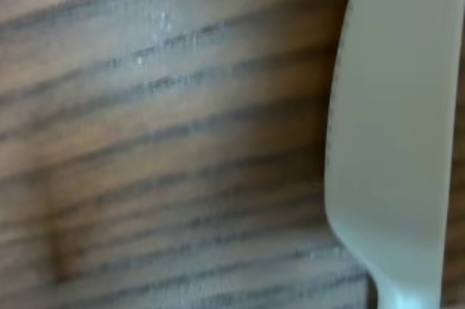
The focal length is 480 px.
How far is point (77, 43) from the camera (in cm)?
8.8
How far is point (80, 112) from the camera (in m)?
0.092
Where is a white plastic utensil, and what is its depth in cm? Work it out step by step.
Position in the image: (398, 57)
Edge pixels: (327, 164), (449, 172)
Size in pixels = √((449 - 327)² + (172 - 164)²) = 122 px
Physical size ≈ 2.3 cm
Distance from the camera = focal length · physical size / size in pixels = 480 · 2.3 / 122 = 9.0 cm
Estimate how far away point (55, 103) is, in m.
0.092
